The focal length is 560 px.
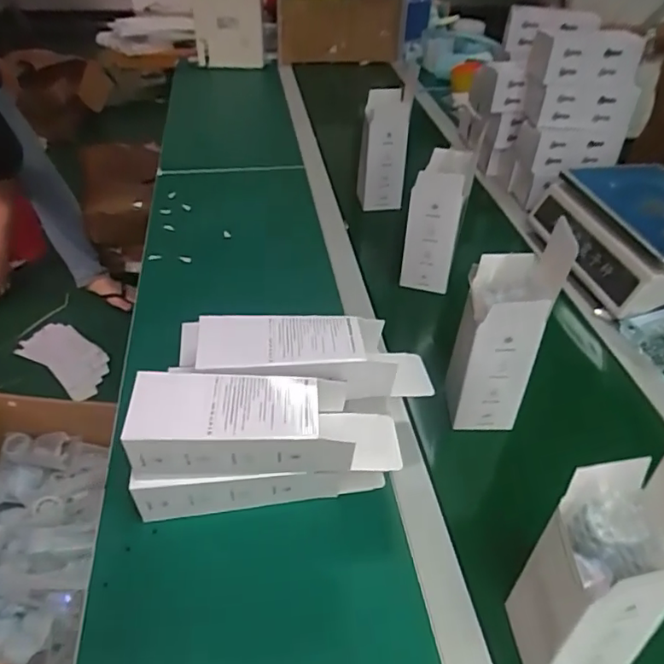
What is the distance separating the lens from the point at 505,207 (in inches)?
44.92

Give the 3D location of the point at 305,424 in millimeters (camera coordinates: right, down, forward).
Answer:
(-23, 78, 475)

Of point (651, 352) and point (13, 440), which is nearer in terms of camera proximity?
point (651, 352)

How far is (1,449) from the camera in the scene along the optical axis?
1.272 m

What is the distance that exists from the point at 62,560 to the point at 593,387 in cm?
101.2

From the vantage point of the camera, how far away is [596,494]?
388 mm

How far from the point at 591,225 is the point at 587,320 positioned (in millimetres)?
172

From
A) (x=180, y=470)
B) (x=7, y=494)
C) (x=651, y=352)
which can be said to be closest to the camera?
(x=180, y=470)

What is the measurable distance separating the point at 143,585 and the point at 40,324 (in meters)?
1.568

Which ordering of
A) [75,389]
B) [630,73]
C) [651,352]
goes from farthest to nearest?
[75,389]
[630,73]
[651,352]

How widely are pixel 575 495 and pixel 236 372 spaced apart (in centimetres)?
29.6

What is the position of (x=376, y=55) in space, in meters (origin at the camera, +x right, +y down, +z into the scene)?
(0.161, -0.992, 2.018)

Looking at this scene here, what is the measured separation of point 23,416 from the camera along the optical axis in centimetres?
126.1

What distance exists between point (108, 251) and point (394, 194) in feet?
4.122

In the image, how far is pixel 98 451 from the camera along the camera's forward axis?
1316 millimetres

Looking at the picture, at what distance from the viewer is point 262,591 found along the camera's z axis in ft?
1.720

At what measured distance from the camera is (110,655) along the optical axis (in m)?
0.497

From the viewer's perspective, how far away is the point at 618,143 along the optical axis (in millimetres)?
1028

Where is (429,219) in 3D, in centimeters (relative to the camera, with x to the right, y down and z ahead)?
(14.1, -16.2, 80.8)

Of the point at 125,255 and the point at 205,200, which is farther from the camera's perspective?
the point at 125,255

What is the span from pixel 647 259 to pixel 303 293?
0.562 m

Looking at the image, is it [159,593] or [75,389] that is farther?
[75,389]

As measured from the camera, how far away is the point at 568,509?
401 mm
